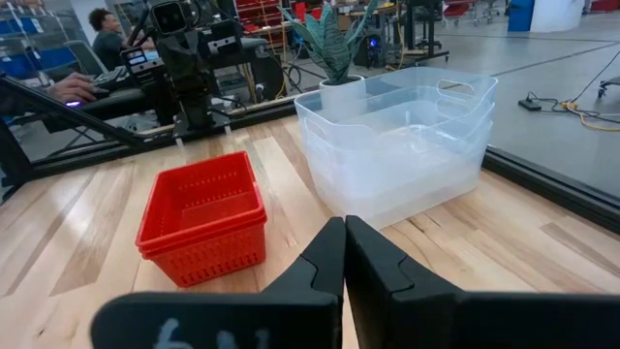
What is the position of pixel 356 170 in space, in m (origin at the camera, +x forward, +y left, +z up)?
(0.302, -0.041, 0.007)

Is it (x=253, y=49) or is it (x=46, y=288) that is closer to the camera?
(x=46, y=288)

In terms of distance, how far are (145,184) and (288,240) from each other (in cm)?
32.9

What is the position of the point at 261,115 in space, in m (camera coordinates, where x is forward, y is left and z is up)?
(0.744, 0.122, 0.145)

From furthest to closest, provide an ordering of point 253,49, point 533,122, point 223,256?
point 533,122 > point 253,49 > point 223,256

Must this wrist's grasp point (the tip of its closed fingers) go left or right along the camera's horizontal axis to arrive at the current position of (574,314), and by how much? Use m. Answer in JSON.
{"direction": "right", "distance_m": 0.018}

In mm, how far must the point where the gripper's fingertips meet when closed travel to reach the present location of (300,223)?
272

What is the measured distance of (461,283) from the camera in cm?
26.6

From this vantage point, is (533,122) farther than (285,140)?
Yes

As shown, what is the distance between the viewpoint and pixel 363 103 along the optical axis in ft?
1.354

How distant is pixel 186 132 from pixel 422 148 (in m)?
0.551

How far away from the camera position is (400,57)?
15.438 ft

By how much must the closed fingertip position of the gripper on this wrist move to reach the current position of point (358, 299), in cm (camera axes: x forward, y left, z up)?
(-2.8, -0.1, -1.3)

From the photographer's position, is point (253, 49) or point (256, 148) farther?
point (253, 49)

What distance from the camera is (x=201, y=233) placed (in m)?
0.274

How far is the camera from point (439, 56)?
4583mm

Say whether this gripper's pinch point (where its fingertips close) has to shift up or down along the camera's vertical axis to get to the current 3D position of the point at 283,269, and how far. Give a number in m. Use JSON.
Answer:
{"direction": "down", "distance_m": 0.074}

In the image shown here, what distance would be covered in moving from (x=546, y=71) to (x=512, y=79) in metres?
0.428

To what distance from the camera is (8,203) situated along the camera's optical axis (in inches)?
22.27

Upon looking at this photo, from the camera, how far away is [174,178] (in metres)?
0.399

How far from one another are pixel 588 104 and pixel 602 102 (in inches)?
3.87

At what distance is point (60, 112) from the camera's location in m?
0.634

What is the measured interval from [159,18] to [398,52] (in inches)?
189.27

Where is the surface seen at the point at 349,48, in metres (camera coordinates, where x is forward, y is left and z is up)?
(0.630, -0.073, 0.258)

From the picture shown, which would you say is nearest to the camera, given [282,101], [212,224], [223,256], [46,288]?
[212,224]

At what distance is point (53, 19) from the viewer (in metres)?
4.060

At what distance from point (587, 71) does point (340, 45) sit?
4.165 meters
